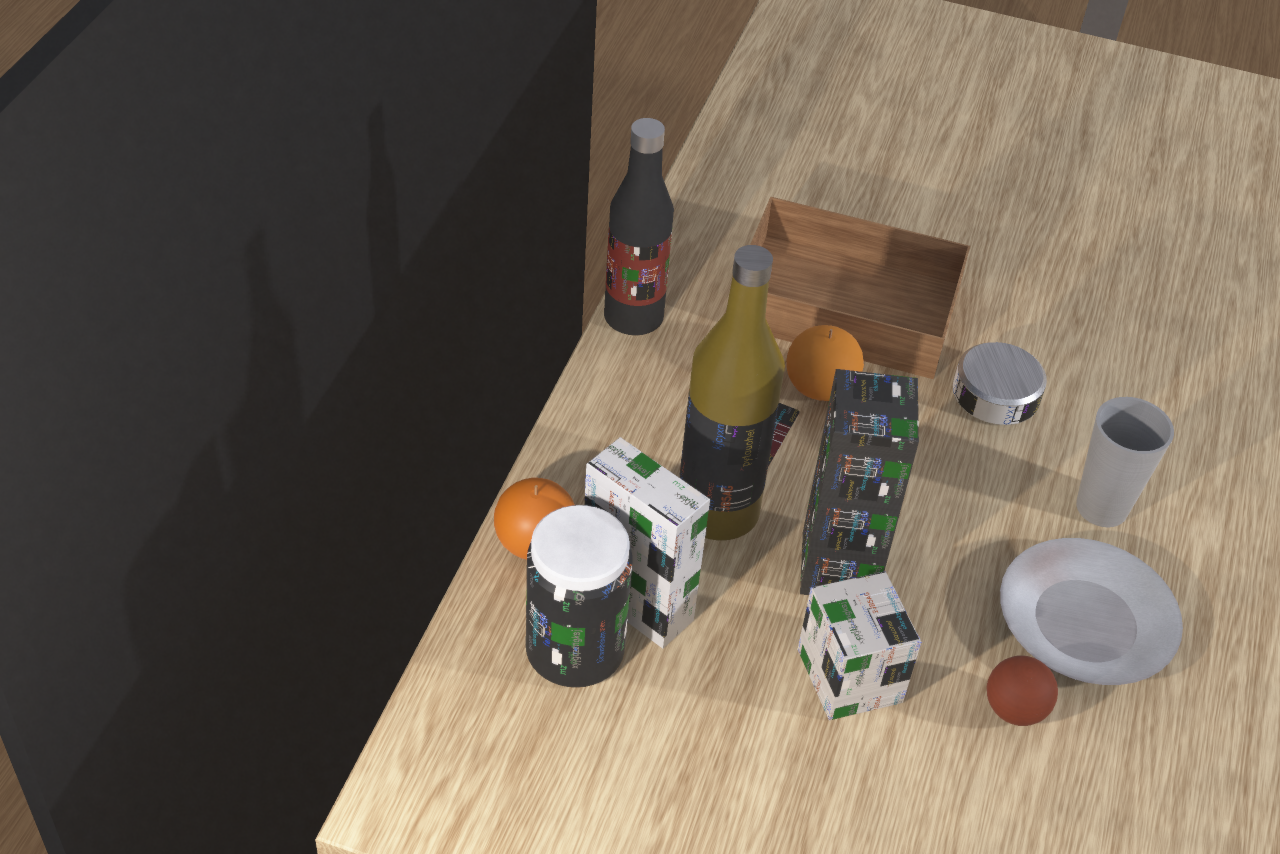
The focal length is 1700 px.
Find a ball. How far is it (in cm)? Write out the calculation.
Location: (1022, 690)
Edges: (997, 665), (1047, 715)
Size in the image = √((1047 − 997)² + (715 − 665)²) = 71 px
Physical size ≈ 5.5 cm
Distance from the camera = focal length × physical size ÷ size in the image = 1700 × 5.5 ÷ 71 = 131.7 cm
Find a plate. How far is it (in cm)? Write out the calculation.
Location: (1091, 611)
Edges: (1004, 576), (1178, 646)
Size in the image = √((1178 − 1004)² + (646 − 576)²) = 188 px
Physical size ≈ 15.4 cm
Distance from the camera = focal length × physical size ÷ size in the image = 1700 × 15.4 ÷ 188 = 139.3 cm
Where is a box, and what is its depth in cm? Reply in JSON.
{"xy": [653, 535], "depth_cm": 134.0}
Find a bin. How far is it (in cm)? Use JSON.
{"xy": [861, 283], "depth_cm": 174.8}
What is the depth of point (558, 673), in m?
1.380
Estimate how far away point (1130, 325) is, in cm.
173.3
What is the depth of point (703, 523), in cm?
134.9
